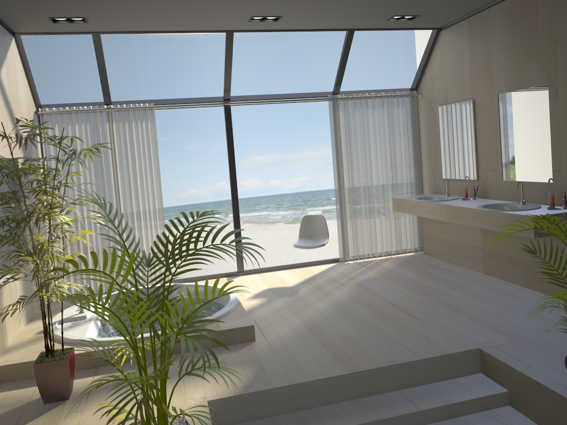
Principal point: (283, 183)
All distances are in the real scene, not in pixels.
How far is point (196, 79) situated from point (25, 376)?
43.8 feet

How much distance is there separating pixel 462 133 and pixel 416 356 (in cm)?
302

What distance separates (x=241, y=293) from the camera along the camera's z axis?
514cm

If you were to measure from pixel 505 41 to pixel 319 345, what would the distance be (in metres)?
3.37

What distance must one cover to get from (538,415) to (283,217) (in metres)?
13.7

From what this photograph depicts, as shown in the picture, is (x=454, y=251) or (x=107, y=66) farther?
(x=107, y=66)

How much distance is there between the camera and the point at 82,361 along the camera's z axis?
3.45m

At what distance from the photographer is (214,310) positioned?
179 inches

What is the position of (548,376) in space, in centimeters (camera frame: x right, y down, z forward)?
(154, 113, 286)

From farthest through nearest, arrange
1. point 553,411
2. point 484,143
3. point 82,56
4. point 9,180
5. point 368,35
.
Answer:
point 368,35, point 82,56, point 484,143, point 9,180, point 553,411

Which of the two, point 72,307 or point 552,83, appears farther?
point 72,307

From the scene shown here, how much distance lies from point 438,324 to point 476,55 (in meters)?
2.92

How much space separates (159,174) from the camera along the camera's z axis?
554 cm

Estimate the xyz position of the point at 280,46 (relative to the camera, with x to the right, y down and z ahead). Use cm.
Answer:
(-10, -451, 1613)

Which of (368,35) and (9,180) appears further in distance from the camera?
(368,35)

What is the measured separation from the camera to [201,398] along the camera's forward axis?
2905 mm

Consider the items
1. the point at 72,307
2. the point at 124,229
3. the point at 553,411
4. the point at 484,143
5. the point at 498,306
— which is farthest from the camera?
the point at 484,143

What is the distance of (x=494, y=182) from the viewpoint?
5.07m

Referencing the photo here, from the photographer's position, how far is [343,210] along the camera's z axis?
6.14 metres

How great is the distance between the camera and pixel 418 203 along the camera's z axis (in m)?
5.57

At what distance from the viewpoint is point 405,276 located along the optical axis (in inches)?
208

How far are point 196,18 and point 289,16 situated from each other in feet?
2.95

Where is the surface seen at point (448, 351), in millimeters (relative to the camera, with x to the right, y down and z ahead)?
(1111, 1134, 3307)
